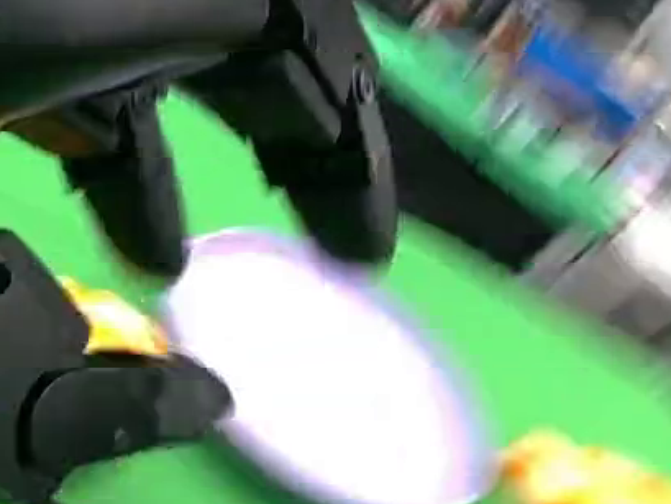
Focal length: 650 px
Input: Distance of point <668, 432> from the lens, in cm? Just the number.
Output: 64
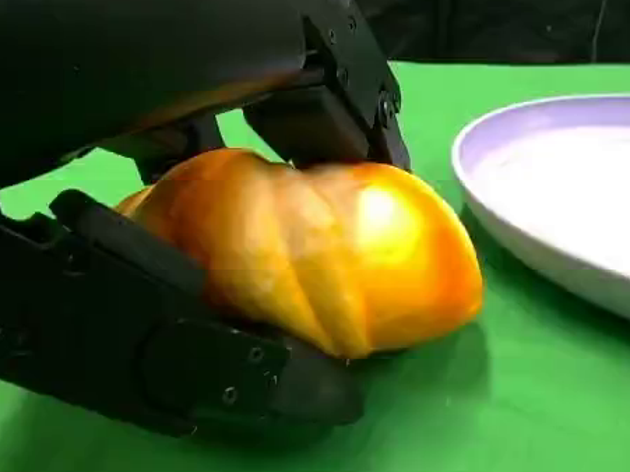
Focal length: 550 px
Input: Distance of point <38, 298> from the lens, in cm? Just the number.
Output: 8
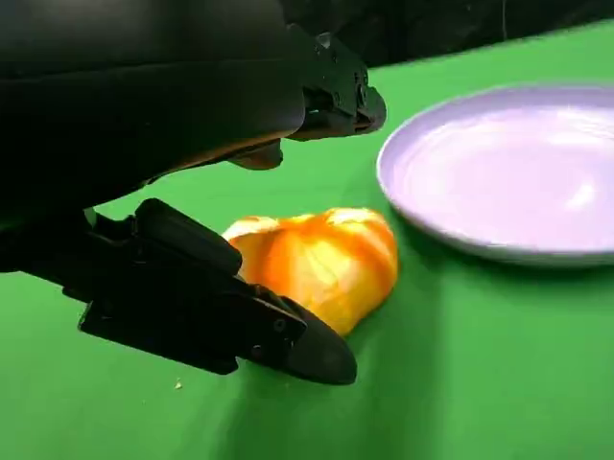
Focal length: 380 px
Input: Distance of point <564, 222> from the lens, in cm? Just the number.
Output: 21
